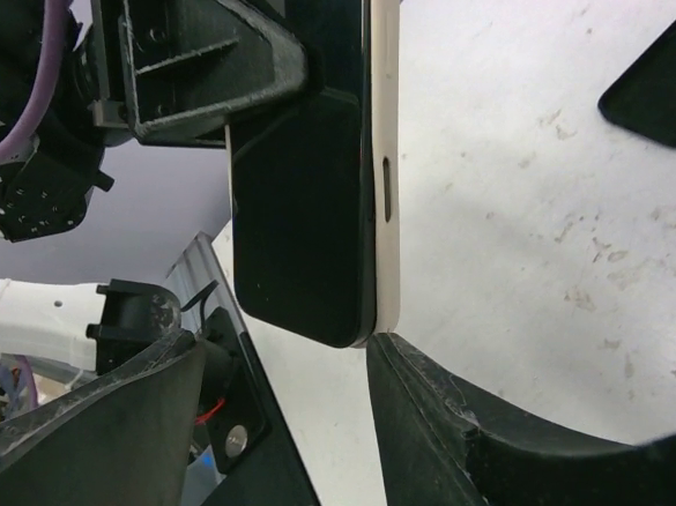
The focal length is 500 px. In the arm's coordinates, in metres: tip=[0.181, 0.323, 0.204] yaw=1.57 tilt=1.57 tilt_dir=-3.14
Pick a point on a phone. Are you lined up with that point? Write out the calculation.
Phone: pixel (316, 150)
Spot straight below the gripper: (566, 485)
Error right in the image: about 0.028 m (as if seen from straight overhead; perspective puts the point's pixel left of the landing spot)
Error up in the image: about 0.051 m
Image right, in the arm's axes = (cos(yaw), sin(yaw)) = (cos(1.57), sin(1.57)) = (0.001, 1.000)
Image up, in the arm's axes = (-sin(yaw), cos(yaw)) = (-1.000, 0.001)
Move = error right * image right + error up * image up = 0.028 * (0.001, 1.000) + 0.051 * (-1.000, 0.001) = (-0.051, 0.028) m
New position = tip + move = (0.181, 0.323) + (-0.051, 0.028) = (0.130, 0.351) m
Length of the move = sqrt((-0.051)^2 + 0.028^2) = 0.058 m
Lined up (within 0.02 m)? 0.058 >= 0.02, so no
